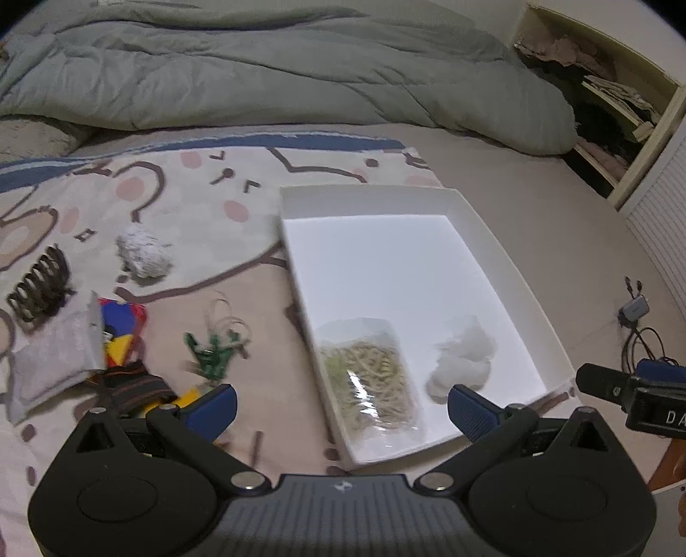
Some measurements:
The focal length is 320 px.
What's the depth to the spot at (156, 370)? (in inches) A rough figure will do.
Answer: 10in
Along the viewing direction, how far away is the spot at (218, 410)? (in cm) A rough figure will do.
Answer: 12cm
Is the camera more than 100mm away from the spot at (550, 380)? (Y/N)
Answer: Y
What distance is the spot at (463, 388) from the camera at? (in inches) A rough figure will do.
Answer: 5in
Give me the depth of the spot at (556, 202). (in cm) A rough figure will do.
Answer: 69cm
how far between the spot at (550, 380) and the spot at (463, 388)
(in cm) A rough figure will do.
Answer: 28cm
